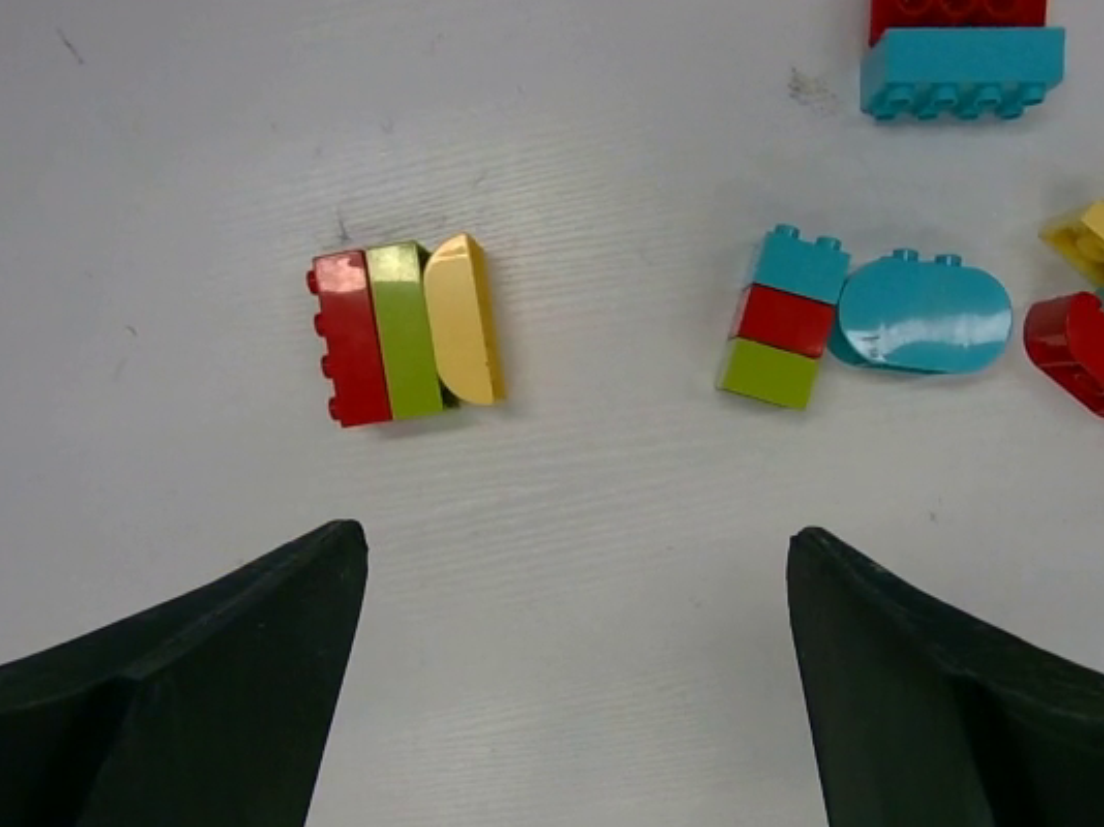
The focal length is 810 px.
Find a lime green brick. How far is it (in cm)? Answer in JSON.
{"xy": [761, 373], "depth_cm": 29.3}
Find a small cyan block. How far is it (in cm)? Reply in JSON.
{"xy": [923, 73], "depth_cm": 28.5}
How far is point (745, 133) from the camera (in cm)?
31.7
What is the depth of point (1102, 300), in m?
0.302
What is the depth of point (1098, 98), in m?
0.313
